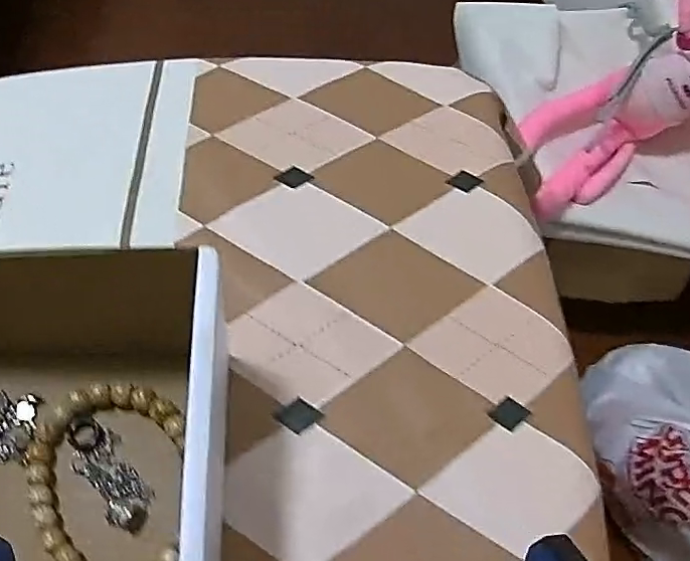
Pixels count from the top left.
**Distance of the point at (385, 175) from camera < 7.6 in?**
no

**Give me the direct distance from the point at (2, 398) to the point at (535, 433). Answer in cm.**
21.5

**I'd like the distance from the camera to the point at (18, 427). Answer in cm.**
21.2

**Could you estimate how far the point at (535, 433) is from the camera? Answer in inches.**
9.3

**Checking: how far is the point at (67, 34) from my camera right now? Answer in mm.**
1084

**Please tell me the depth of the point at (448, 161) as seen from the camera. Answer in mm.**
314

